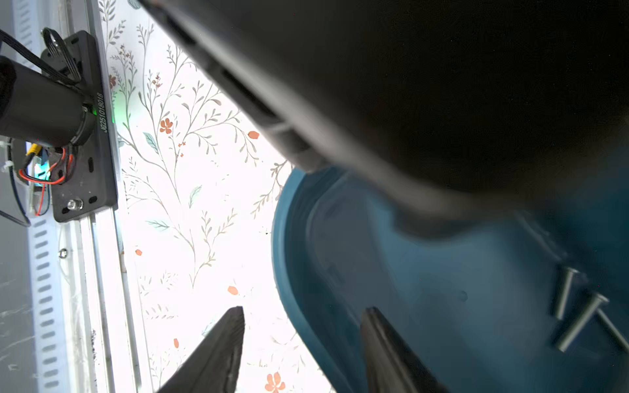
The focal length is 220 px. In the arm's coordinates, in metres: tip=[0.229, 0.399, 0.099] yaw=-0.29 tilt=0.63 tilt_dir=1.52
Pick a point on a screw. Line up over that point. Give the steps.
Screw: at (560, 308)
Where the gripper would land: (307, 318)
Offset right in the picture: about 0.158 m
Offset up in the picture: about -0.012 m, ignoring height (the point only appears above the landing spot because of the viewpoint)
Picture right, in the arm's axes = (cos(yaw), sin(yaw)) = (cos(-0.29), sin(-0.29)) = (0.958, -0.286)
Picture up, in the arm's axes = (-sin(yaw), cos(yaw)) = (0.286, 0.958)
Move = offset right * picture right + offset up * picture up = 0.158 * (0.958, -0.286) + (-0.012) * (0.286, 0.958) = (0.148, -0.057) m
Target = tip + move = (0.229, 0.399) + (0.148, -0.057) = (0.377, 0.342) m
Length of the move = sqrt(0.148^2 + (-0.057)^2) = 0.159 m
Lined up before moving (within 0.02 m)? 0.159 >= 0.02, so no
